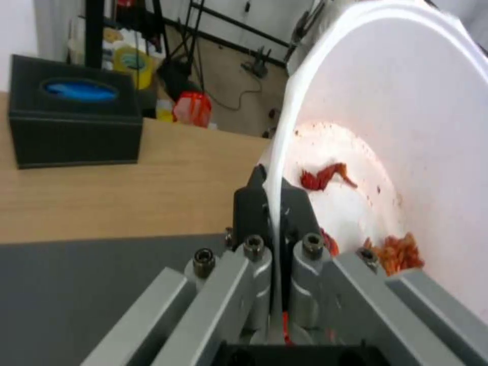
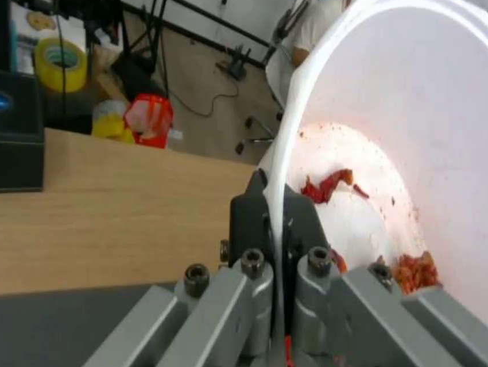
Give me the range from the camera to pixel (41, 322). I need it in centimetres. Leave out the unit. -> 39.7
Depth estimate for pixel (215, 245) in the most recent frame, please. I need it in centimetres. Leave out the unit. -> 60.8
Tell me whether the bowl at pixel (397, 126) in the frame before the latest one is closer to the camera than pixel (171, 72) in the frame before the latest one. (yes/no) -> yes
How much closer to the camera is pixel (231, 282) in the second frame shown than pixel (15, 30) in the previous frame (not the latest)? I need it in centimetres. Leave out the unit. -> 35.5
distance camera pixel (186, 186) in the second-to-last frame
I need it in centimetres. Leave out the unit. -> 60.1
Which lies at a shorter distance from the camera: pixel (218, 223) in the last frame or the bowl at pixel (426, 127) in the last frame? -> bowl at pixel (426, 127) in the last frame
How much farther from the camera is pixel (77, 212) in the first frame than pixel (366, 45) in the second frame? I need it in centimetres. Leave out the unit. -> 30.1
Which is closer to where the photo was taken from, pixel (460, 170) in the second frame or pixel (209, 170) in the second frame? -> pixel (460, 170) in the second frame
